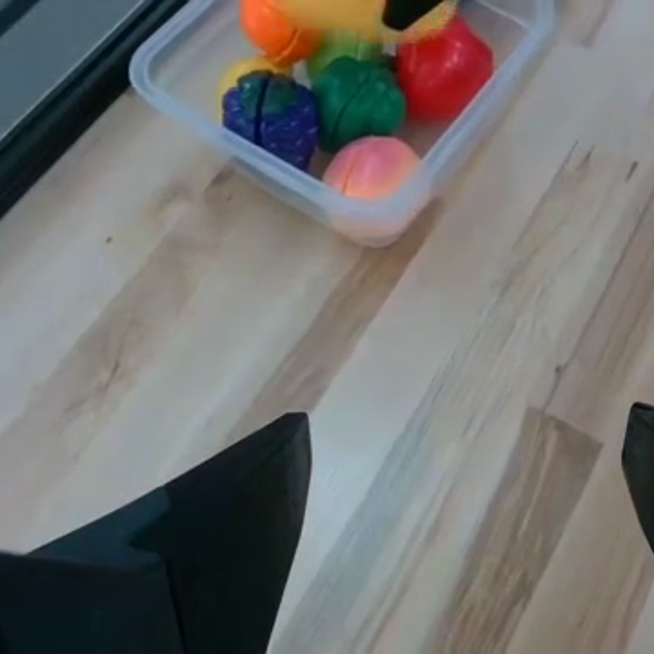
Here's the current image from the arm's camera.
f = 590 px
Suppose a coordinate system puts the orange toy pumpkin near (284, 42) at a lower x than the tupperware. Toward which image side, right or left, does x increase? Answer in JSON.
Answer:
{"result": "left"}
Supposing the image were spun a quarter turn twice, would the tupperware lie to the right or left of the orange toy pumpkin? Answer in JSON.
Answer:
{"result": "right"}
